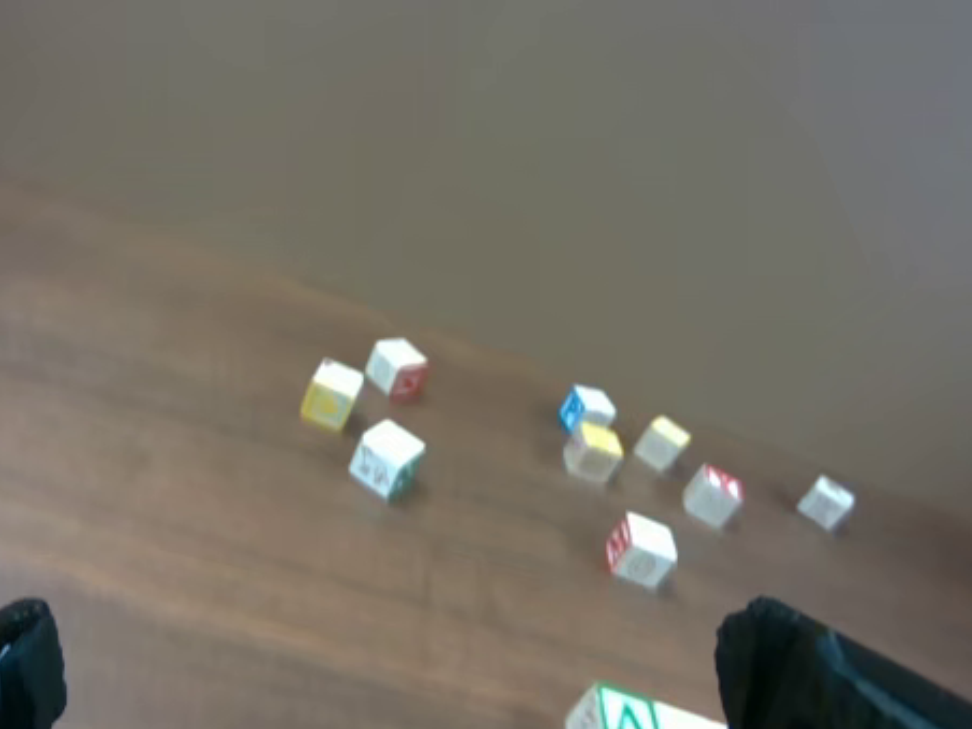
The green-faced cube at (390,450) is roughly 4 cm across.
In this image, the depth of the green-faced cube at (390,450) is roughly 41 cm.
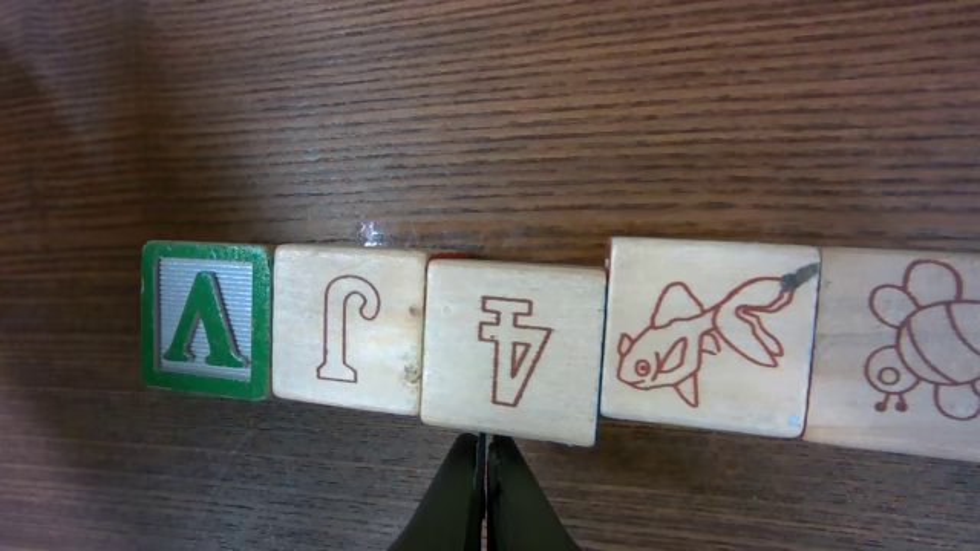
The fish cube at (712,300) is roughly 3 cm across.
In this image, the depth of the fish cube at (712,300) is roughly 7 cm.
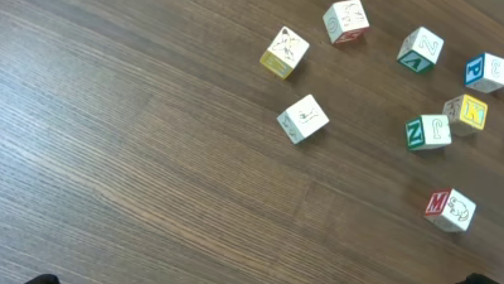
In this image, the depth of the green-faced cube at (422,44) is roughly 41 cm.
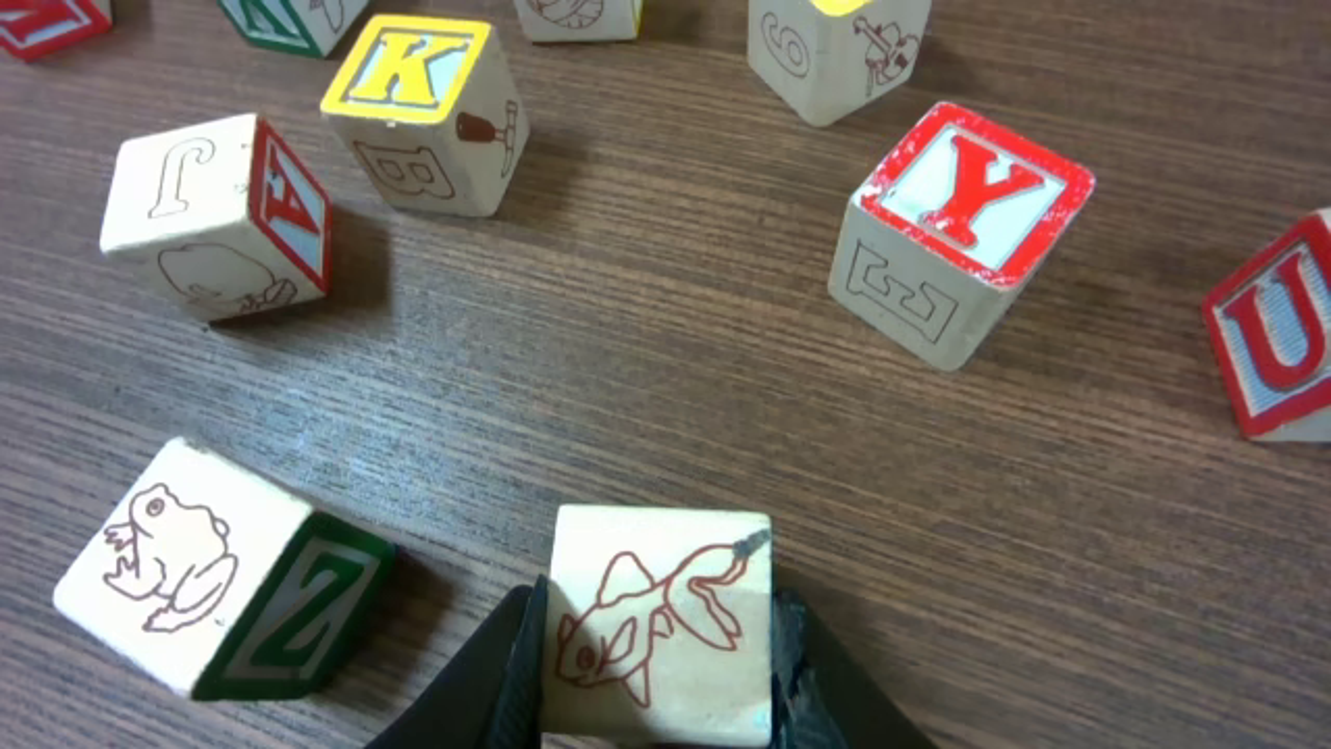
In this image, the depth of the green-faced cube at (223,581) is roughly 10 cm.
